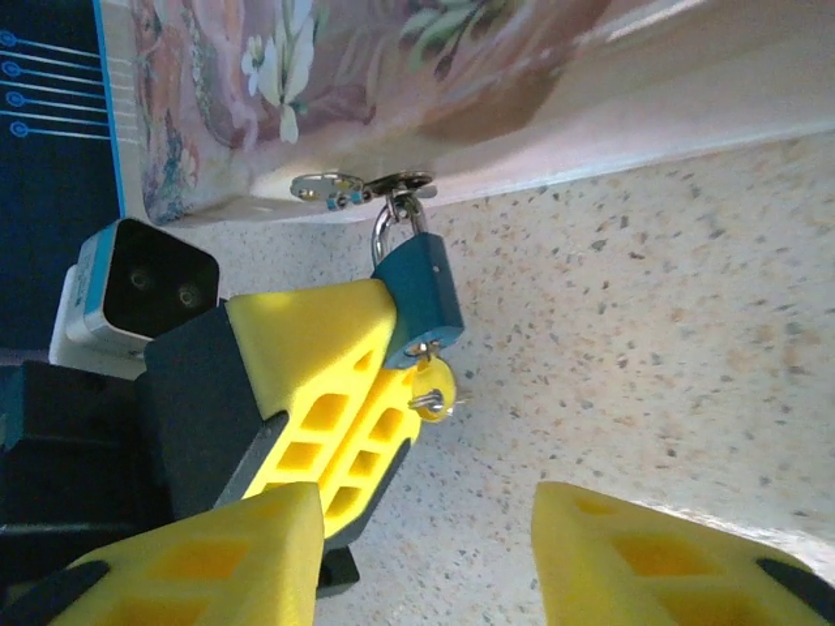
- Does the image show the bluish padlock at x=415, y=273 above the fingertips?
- Yes.
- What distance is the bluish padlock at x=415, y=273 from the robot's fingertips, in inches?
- About 2.0 in straight-line.
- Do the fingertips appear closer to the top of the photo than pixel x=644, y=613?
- Yes.
